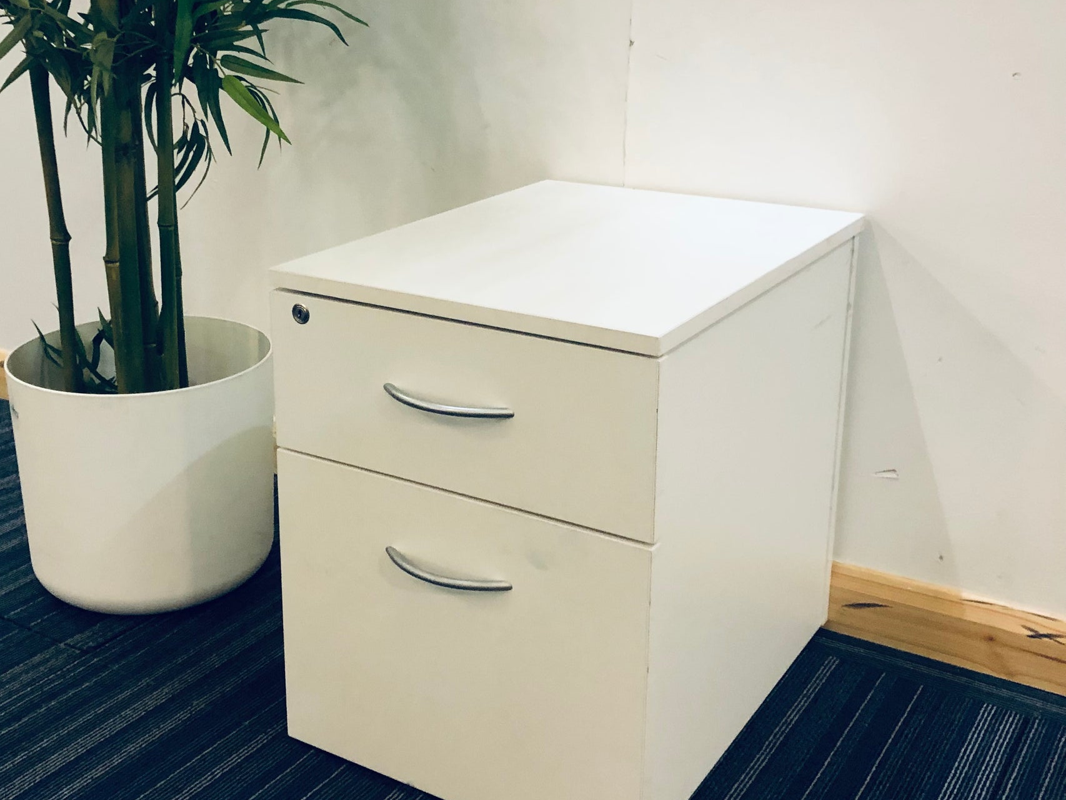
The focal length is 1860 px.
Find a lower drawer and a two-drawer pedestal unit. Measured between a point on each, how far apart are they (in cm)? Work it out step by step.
Lower drawer: at (470, 652), depth ~ 197.2 cm
Two-drawer pedestal unit: at (560, 493), depth ~ 186.9 cm
Offset across the image ~ 19.9 cm
Depth offset = 197.2 - 186.9 = 10.3 cm
Straight-line distance = sqrt(offset across the image**2 + depth offset**2) = sqrt(19.9**2 + 10.3**2) = 22.4 cm
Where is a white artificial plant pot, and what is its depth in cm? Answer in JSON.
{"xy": [149, 477], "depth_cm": 236.5}
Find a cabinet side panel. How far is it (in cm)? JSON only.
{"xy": [742, 520], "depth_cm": 205.1}
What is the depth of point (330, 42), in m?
2.662
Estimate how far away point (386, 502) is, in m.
1.994
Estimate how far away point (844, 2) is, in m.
2.235
